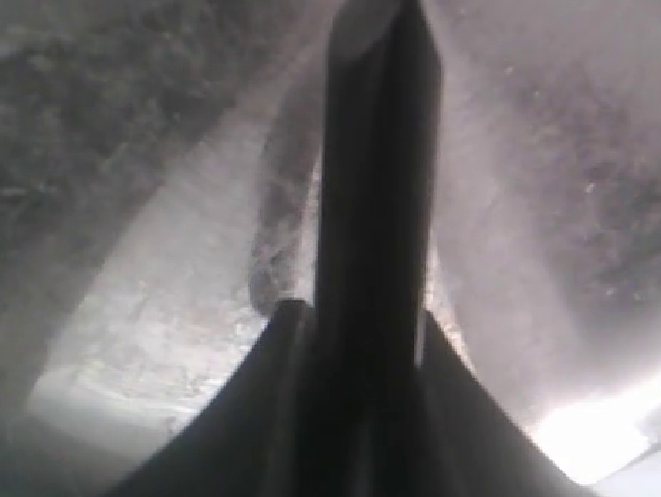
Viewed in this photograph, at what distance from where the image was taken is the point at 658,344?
172mm

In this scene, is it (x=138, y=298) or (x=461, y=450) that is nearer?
(x=461, y=450)

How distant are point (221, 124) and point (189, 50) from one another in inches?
0.52

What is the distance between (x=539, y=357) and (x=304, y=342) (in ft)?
0.255

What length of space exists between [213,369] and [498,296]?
0.204ft

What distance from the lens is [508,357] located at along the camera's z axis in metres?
0.162

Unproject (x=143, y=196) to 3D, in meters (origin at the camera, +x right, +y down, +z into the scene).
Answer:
(-0.032, -0.009, 0.121)

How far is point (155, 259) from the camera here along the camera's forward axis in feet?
0.420

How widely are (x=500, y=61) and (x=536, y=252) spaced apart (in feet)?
0.146

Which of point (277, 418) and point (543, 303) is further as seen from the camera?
point (543, 303)

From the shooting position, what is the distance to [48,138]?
0.112m

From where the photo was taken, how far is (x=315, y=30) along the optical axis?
0.364 feet

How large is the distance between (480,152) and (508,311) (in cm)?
4.2

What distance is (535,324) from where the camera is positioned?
15.8 cm

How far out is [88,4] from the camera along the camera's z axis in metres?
0.102

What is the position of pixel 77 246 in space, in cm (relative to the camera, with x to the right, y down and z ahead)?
(-4.3, 0.0, 12.3)

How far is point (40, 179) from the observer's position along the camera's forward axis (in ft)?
0.379

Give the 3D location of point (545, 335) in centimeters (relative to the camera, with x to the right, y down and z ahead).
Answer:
(5.0, 2.0, 16.1)

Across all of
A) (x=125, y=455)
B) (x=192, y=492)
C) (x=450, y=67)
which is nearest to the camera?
(x=192, y=492)

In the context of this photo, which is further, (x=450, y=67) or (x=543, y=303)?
(x=543, y=303)

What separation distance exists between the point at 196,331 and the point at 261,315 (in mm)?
13

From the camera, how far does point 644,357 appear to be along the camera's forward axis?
17.3 centimetres

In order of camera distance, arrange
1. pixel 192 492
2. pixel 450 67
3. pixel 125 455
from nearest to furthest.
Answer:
pixel 192 492
pixel 450 67
pixel 125 455
